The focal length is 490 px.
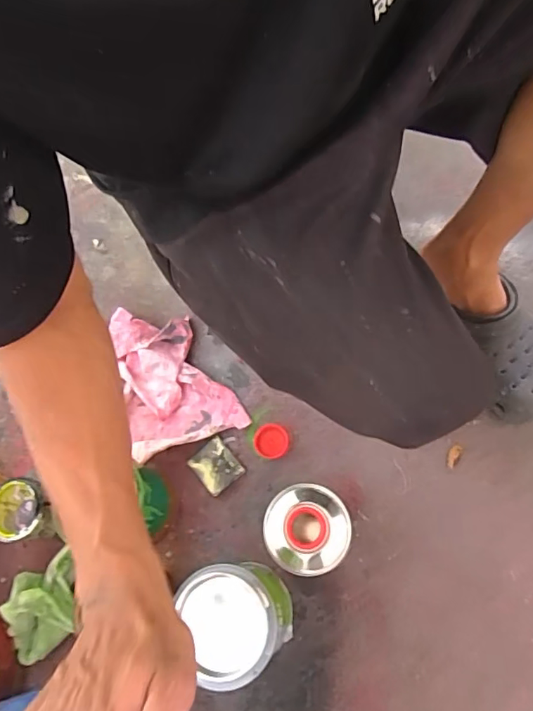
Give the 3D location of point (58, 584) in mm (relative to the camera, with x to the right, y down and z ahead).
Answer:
(-267, 294, 639)

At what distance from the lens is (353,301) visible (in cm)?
41.2

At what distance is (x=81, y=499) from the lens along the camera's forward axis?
344 millimetres

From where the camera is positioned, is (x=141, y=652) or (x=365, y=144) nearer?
(x=141, y=652)

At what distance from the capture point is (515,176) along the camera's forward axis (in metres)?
0.48

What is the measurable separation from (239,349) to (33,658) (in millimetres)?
484

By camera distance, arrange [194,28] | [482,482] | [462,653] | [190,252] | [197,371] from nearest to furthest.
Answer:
[194,28]
[190,252]
[462,653]
[482,482]
[197,371]

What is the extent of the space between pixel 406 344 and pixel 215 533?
0.39 m

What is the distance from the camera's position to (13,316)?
0.997 ft

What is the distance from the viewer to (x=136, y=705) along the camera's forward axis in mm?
279

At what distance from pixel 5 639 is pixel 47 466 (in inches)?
17.03

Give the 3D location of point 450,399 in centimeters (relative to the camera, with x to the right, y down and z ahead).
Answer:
(15.6, 3.7, 41.8)

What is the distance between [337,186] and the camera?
0.41 m

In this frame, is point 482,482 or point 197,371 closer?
point 482,482

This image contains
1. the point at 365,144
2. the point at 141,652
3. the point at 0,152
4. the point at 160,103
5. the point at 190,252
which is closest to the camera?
the point at 0,152

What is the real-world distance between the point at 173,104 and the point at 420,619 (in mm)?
596

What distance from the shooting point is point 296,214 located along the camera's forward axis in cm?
41.9

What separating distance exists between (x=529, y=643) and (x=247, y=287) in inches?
19.90

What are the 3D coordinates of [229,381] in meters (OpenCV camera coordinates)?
(-0.054, 0.038, 0.726)

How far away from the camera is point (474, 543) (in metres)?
0.60

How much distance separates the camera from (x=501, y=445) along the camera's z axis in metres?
0.63

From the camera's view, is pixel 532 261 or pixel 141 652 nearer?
pixel 141 652

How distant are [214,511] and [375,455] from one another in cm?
22.5
